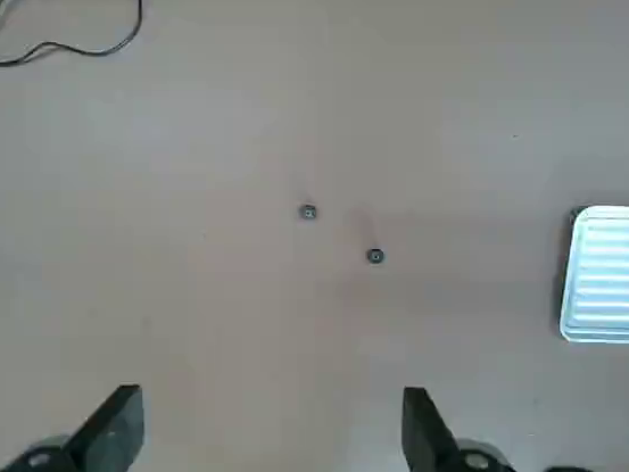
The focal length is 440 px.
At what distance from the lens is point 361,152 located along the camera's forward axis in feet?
1.999

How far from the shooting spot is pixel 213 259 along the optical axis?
0.625 metres

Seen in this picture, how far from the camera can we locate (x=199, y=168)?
0.606 meters

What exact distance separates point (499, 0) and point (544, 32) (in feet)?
0.237

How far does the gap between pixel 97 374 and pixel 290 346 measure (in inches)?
11.69

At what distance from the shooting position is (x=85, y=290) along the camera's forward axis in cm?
62.6

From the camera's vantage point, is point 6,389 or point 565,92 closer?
point 565,92

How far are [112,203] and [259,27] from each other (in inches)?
12.24

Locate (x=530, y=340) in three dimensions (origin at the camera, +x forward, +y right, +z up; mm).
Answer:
(659, 321, -156)

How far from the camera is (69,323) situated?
0.633 meters

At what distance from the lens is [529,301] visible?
2.133ft

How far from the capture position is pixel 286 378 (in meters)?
0.657

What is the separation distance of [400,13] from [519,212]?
314 millimetres

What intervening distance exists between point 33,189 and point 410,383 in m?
0.613

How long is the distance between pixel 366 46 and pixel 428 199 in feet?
0.724

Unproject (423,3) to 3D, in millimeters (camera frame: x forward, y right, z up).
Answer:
(583, 141, 300)

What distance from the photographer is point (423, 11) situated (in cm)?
58.4

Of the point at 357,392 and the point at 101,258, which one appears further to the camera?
the point at 357,392

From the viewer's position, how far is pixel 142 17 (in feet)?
1.883

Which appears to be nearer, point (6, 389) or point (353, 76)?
point (353, 76)

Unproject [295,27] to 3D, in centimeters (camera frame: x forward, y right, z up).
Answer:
(58.2, -2.6, 27.1)
